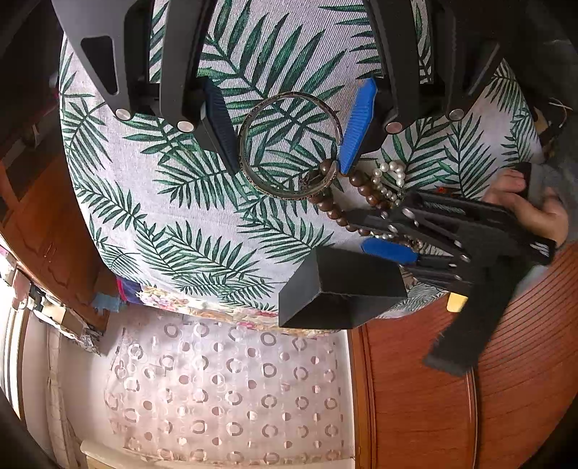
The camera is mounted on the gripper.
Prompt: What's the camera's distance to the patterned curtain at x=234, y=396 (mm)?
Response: 1483 millimeters

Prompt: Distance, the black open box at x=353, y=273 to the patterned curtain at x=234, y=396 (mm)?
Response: 1994 millimeters

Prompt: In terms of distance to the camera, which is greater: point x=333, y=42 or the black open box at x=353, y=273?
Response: The black open box at x=353, y=273

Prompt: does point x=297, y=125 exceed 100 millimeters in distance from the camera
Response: Yes

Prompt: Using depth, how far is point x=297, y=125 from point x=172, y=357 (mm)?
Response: 2107 millimeters

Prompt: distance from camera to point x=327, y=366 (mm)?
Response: 1948 millimeters

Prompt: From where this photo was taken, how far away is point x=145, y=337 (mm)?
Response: 1485 millimeters

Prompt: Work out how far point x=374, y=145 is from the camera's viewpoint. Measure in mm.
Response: 90 millimeters

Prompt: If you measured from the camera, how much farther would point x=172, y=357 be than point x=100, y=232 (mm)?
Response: 1297 millimeters

